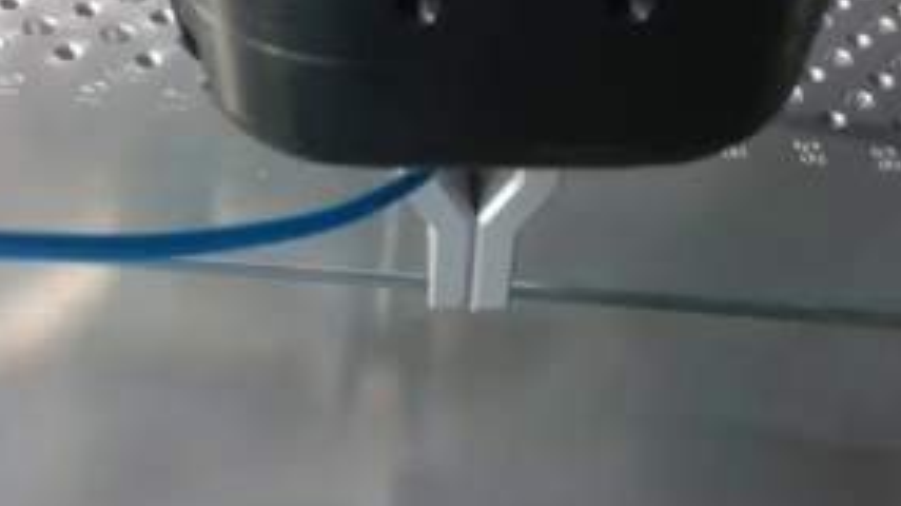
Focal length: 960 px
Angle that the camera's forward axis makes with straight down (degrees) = 45
